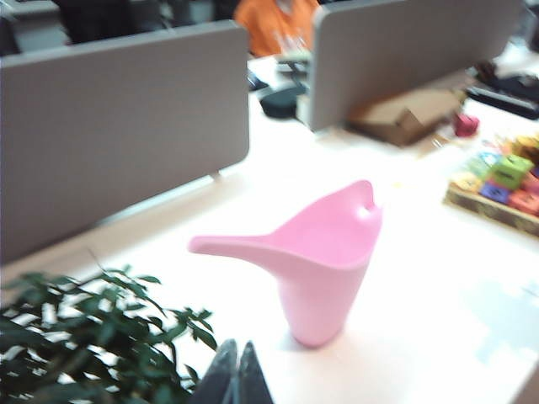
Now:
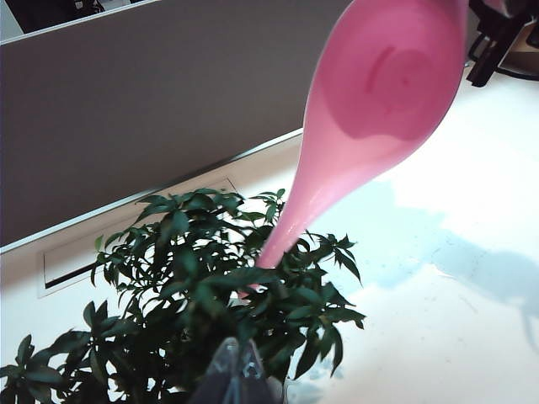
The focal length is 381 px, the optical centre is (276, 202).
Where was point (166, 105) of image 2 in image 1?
[7, 171]
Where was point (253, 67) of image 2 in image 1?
[114, 130]
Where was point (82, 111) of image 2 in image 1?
out of view
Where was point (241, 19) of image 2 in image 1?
[97, 83]
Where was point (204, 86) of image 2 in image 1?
[55, 149]
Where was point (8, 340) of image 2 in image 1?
out of view
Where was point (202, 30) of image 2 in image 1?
[51, 92]
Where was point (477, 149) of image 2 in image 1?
hidden
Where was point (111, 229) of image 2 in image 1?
out of view
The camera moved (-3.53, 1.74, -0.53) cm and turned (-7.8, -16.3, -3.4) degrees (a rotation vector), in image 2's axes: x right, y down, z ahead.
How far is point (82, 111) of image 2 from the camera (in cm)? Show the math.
In image 1: out of view, so can't triangulate
Depth ≈ 64.0 cm
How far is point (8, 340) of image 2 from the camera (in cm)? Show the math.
In image 1: out of view, so can't triangulate
Depth ≈ 59.8 cm
